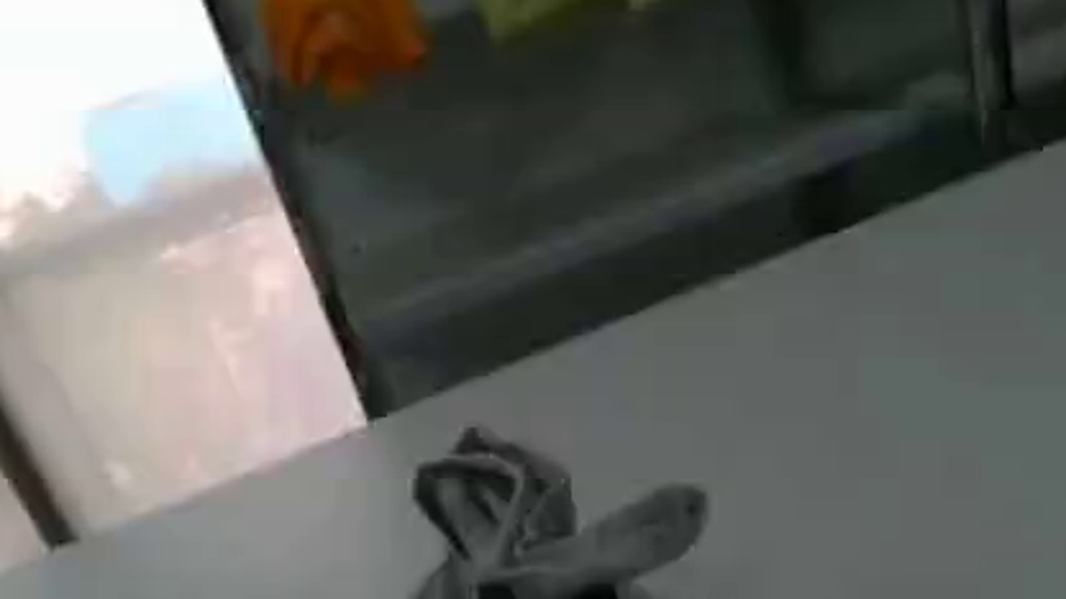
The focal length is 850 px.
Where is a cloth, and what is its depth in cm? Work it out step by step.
Location: (339, 14)
Endpoints: (272, 48), (413, 8)
Apparent size = √((413 - 272)² + (48 - 8)²) = 147 px
Actual size ≈ 17.9 cm
Depth = focal length × actual size / apparent size = 850 × 17.9 / 147 = 103.5 cm
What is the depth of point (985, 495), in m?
0.332
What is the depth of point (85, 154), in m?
1.539
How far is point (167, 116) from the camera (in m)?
1.544
